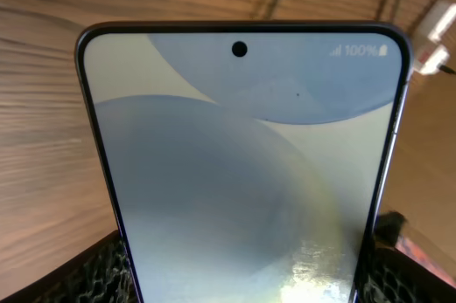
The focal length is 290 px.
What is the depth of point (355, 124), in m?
0.068
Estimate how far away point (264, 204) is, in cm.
8.1
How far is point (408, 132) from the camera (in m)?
0.876
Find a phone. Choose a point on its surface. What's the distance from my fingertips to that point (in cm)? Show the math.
Where the fingertips would meet: at (247, 247), depth ≈ 9.5 cm
Phone: at (244, 110), depth ≈ 6.9 cm
Ahead = object depth - fingertip depth = 6.9 - 9.5 = -2.6 cm
Right of the fingertips ≈ 0.0 cm
Down from the fingertips ≈ -4.3 cm
Straight-line distance = sqrt(ahead^2 + right^2 + down^2) = sqrt((-2.6)^2 + 0.0^2 + (-4.3)^2) = 5.0 cm
